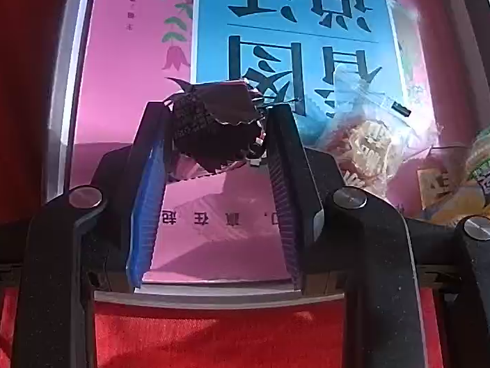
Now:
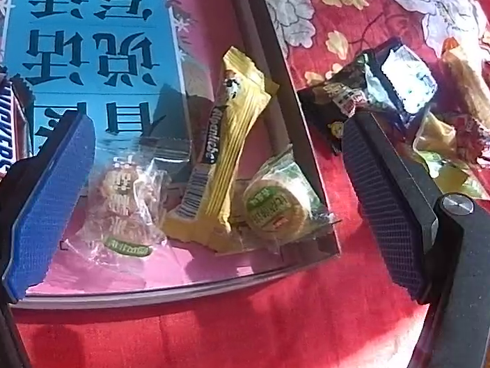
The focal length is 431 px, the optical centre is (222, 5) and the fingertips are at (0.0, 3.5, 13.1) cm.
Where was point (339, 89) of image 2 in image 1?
out of view
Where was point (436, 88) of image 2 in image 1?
out of view
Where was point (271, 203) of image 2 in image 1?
out of view
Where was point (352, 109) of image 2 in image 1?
out of view
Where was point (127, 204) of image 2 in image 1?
[376, 164]
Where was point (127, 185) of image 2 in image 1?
[383, 141]
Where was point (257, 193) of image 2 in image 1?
[482, 163]
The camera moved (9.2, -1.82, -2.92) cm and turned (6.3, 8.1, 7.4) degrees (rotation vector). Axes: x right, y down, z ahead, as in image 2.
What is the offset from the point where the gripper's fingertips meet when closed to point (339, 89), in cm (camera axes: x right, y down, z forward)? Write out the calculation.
Same point in image 1: out of view, so can't triangulate
Estimated depth ≈ 27.7 cm
Right of the camera ≈ 7.8 cm
Down from the camera ≈ 5.6 cm
Offset = (right, down, depth) − fingertips = (7.8, 5.6, 27.7) − (0.0, 3.5, 13.1) = (7.8, 2.1, 14.6) cm
Would the fingertips close on that exact spot? no
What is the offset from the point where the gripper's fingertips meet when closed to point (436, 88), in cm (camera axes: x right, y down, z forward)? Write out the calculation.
Same point in image 1: out of view, so can't triangulate
Estimated depth ≈ 32.0 cm
Right of the camera ≈ 17.7 cm
Down from the camera ≈ 6.9 cm
Offset = (right, down, depth) − fingertips = (17.7, 6.9, 32.0) − (0.0, 3.5, 13.1) = (17.7, 3.4, 18.9) cm
Would the fingertips close on that exact spot? no
